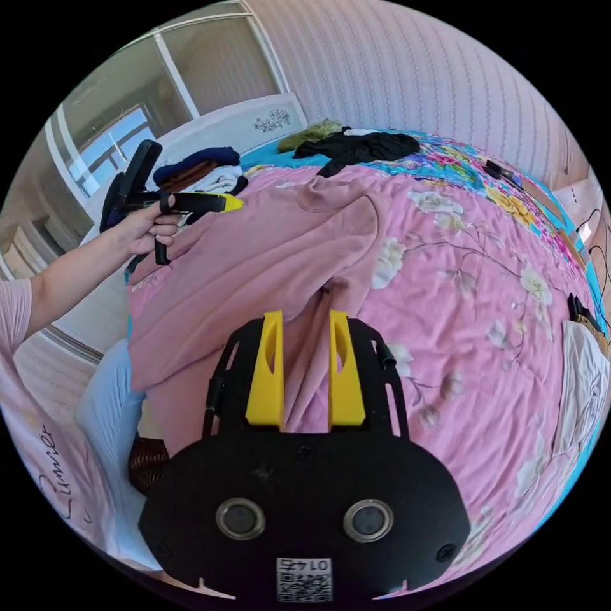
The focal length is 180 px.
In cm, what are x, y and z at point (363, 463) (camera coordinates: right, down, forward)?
(1.7, 4.5, 4.0)

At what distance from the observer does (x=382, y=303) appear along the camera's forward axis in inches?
9.81

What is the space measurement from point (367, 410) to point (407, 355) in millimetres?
175

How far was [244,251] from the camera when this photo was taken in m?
0.400

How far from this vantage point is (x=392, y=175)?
450 millimetres

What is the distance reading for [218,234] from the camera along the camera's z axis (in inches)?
18.52

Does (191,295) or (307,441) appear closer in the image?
(307,441)

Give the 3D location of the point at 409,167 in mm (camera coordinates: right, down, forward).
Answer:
(393, -554, 482)

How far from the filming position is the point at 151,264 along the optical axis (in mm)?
545

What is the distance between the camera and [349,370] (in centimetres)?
7.6

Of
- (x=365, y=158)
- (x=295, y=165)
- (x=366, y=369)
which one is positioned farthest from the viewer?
(x=295, y=165)

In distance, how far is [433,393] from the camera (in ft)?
0.562

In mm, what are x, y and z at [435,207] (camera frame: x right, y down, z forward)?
(300, -245, 313)

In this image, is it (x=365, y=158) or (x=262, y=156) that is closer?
(x=365, y=158)

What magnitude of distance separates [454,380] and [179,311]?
20.58 inches

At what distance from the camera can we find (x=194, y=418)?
223 mm

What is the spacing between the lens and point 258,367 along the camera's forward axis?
7.8cm

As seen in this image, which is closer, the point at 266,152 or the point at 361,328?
the point at 361,328

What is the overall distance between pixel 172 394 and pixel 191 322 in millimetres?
150

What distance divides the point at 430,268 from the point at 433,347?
0.138 m

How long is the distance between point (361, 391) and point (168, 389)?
368 millimetres

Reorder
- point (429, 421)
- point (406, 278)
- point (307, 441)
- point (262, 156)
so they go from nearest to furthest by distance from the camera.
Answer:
1. point (307, 441)
2. point (429, 421)
3. point (406, 278)
4. point (262, 156)

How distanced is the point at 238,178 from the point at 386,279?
2.592 feet
